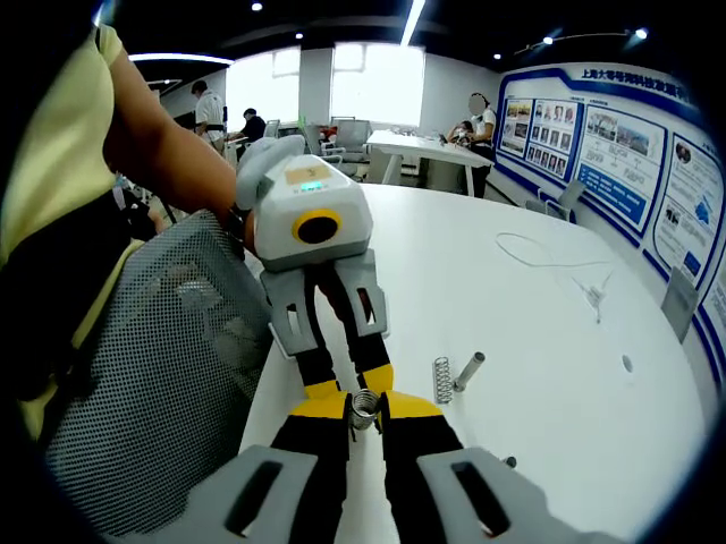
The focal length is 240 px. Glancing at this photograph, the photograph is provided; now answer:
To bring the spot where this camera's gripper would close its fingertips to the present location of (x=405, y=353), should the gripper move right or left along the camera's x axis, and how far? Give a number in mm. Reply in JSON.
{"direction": "right", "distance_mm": 40}

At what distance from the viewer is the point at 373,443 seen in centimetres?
18.0

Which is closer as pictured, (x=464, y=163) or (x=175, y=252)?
(x=175, y=252)

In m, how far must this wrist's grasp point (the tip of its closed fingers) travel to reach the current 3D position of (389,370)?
0.029

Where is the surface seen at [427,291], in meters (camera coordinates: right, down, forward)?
(0.089, 0.016, 0.347)

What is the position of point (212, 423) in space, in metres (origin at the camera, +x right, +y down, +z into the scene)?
(-0.150, 0.139, 0.167)

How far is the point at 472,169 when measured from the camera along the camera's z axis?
2186 mm

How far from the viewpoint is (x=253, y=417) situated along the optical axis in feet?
0.614

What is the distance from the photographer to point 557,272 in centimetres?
42.1

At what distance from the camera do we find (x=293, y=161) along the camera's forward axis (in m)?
0.131

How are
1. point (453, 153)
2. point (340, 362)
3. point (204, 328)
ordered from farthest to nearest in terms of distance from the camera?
point (453, 153) > point (340, 362) > point (204, 328)

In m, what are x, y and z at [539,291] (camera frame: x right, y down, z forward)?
(0.321, 0.020, 0.363)

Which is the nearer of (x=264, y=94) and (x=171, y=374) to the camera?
(x=171, y=374)

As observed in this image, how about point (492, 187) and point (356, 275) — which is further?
point (492, 187)

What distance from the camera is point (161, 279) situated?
0.513ft

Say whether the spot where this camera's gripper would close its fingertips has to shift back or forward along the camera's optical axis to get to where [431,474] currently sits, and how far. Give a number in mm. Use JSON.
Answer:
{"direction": "back", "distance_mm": 81}

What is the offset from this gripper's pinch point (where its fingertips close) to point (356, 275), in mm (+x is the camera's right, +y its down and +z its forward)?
(-11, -66, 44)

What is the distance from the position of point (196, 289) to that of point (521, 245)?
63.2cm

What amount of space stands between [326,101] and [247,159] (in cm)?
462.5

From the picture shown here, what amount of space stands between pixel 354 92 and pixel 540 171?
10.832 feet

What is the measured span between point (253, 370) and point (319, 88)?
4.749 meters

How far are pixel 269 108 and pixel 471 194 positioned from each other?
4.085m

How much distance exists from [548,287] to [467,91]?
14.943ft

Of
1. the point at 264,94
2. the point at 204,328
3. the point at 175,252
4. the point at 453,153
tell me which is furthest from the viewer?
the point at 264,94

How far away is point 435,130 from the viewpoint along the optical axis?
3567mm

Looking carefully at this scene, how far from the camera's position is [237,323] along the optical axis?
0.238 metres

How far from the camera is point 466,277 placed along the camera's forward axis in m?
0.381
